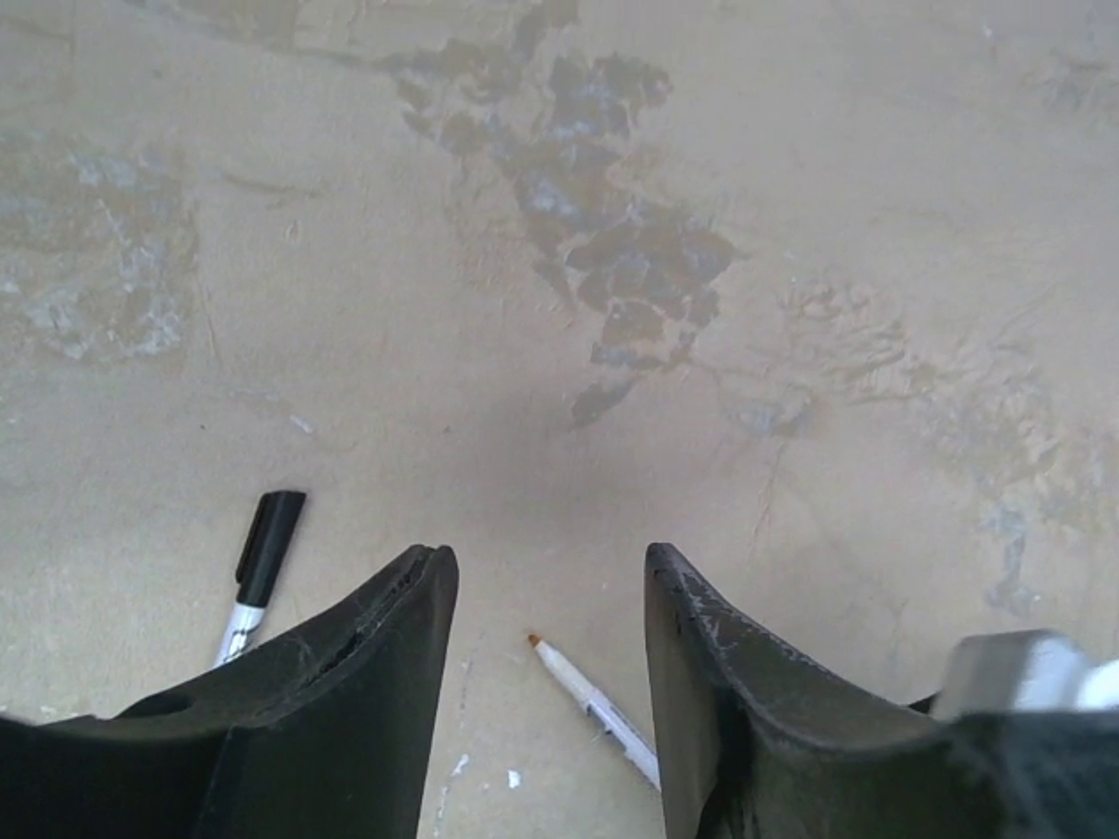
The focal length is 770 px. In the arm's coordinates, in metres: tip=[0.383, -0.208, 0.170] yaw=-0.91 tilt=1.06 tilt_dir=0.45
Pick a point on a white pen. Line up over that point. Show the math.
White pen: at (593, 701)
Where the gripper would land: (424, 564)
Gap right in the image ≈ 0.066 m
Gap up in the image ≈ -0.053 m
Image right, in the arm's axes = (cos(yaw), sin(yaw)) = (cos(-0.91), sin(-0.91)) = (0.614, -0.790)
Image up, in the arm's axes = (-sin(yaw), cos(yaw)) = (0.790, 0.614)
Move = gap right × image right + gap up × image up = 0.066 × (0.614, -0.790) + (-0.053) × (0.790, 0.614) = (-0.001, -0.085) m
Goal = tip + move = (0.383, -0.208) + (-0.001, -0.085) = (0.382, -0.293) m
Distance to move = √((-0.001)² + (-0.085)²) = 0.085 m
Already lined up (within 0.02 m)? 0.085 ≥ 0.02, so no
